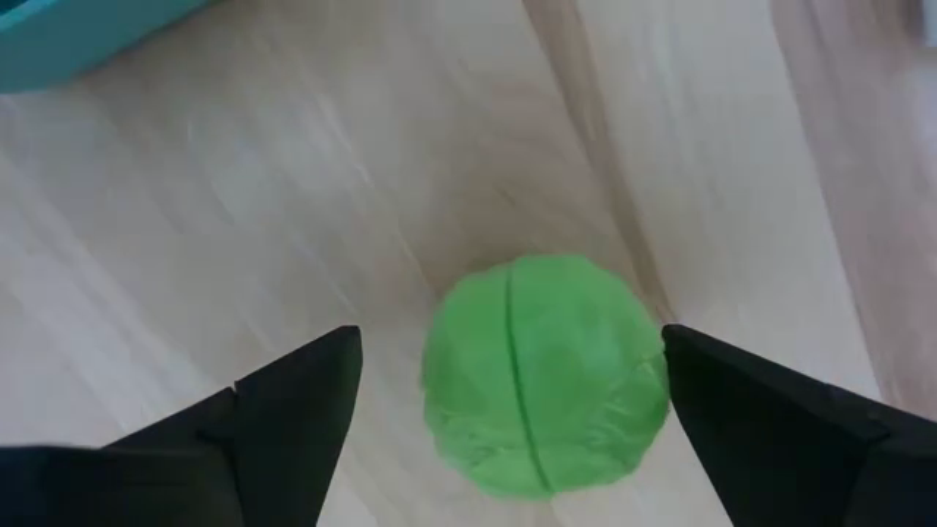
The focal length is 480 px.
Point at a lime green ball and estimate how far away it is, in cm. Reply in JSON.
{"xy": [545, 366], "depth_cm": 8.4}
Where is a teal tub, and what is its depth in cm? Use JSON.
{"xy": [63, 35], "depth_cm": 7.5}
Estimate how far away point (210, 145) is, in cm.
10.8
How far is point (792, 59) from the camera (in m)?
0.104
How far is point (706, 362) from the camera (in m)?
0.089
